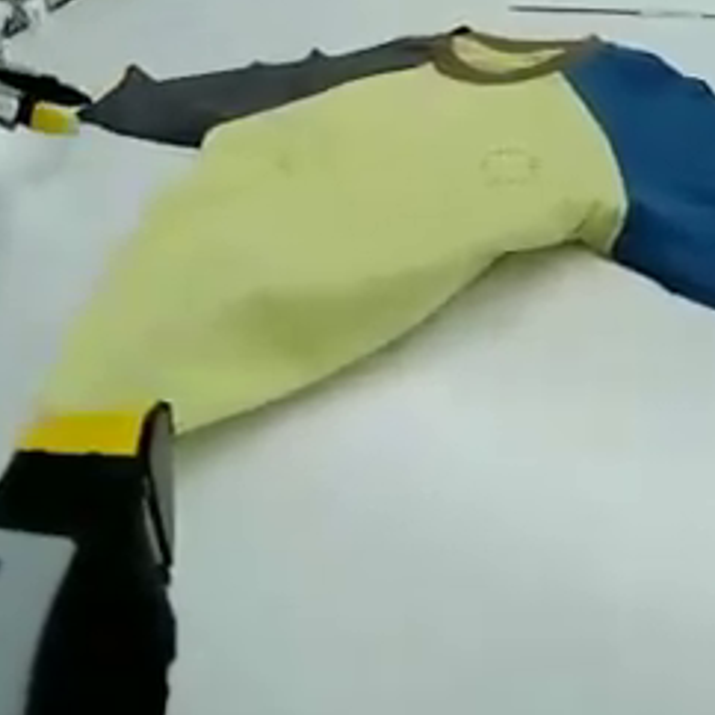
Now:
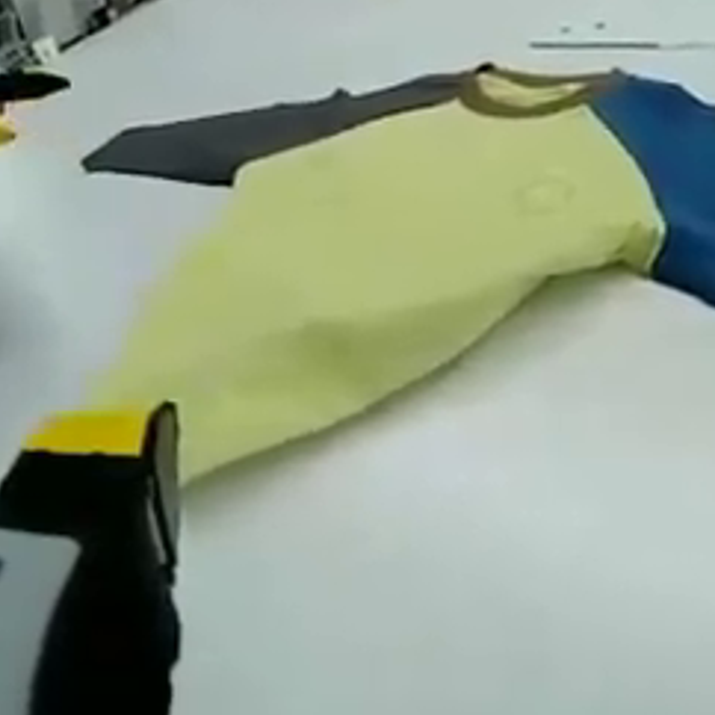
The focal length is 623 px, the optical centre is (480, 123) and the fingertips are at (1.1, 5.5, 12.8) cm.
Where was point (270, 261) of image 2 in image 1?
[234, 227]
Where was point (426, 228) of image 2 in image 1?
[389, 197]
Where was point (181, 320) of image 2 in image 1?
[147, 285]
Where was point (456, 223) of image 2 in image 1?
[418, 192]
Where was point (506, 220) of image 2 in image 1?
[469, 191]
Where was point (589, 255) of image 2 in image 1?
[548, 232]
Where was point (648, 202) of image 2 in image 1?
[614, 178]
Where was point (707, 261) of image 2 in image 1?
[670, 244]
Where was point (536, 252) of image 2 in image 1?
[496, 226]
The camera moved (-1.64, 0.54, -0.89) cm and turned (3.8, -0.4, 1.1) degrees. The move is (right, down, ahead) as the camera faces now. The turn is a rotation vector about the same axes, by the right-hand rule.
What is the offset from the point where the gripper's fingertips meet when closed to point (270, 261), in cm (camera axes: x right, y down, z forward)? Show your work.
Same point in image 1: (234, 227)
Lens distortion: too large to triangulate
Estimated depth ≈ 33.6 cm
Right of the camera ≈ -12.0 cm
Down from the camera ≈ 7.9 cm
From the fingertips = (right, down, depth) − fingertips = (-12.0, 7.9, 33.6) − (1.1, 5.5, 12.8) = (-13.1, 2.4, 20.8) cm
If I closed now, would that point be between the fingertips? no
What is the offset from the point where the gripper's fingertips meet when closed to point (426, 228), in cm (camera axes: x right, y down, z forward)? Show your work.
Same point in image 1: (389, 197)
Lens distortion: small
With the camera's turn undone = (389, 197) rotated by (-3.8, 0.4, -1.1) degrees = (394, 241)
Shift in x = 394 − 426 = -32 px
Pixels from centre = 394 − 480 = -86 px
Depth = (focal length × move right − pixels from centre × move ahead) ÷ shift = (623 × (-1.64) − (-86) × (-0.89)) ÷ (-32) = (-1021.72 − 76.54) ÷ (-32) = -1098.26 ÷ (-32) = 34.3 cm
Right of the camera = (x − centre x) × depth ÷ focal length = (426 − 480) × 34.3 ÷ 623 = -3.0 cm
Down from the camera = (y − centre y) × depth ÷ focal length = (228 − 123) × 34.3 ÷ 623 = 5.8 cm
From the fingertips = (right, down, depth) − fingertips = (-3.0, 5.8, 34.3) − (1.1, 5.5, 12.8) = (-4.1, 0.3, 21.5) cm
If I closed now, would that point be between the fingertips? no
